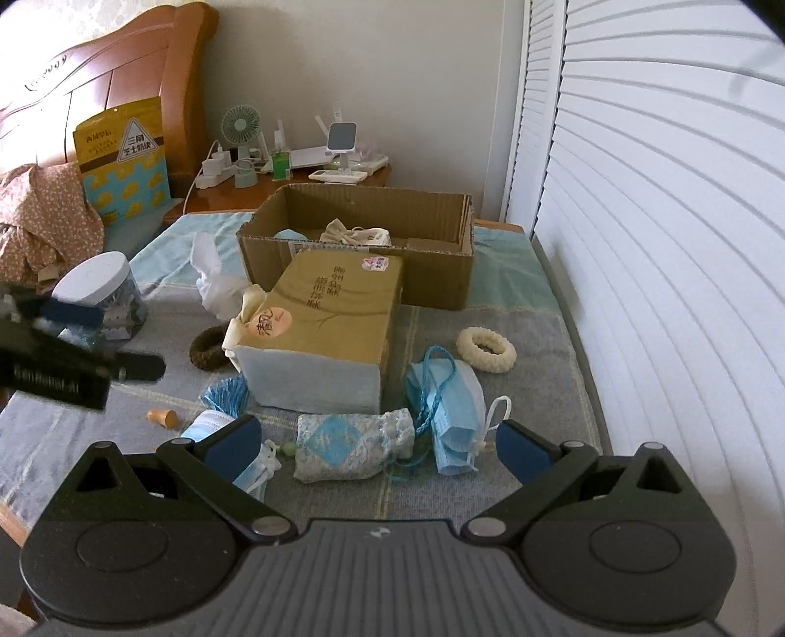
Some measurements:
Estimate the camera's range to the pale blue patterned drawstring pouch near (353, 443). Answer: 0.211 metres
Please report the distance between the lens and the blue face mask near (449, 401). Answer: 0.212 metres
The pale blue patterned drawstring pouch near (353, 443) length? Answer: 0.074 metres
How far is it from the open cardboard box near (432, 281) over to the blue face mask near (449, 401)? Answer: 0.138 metres
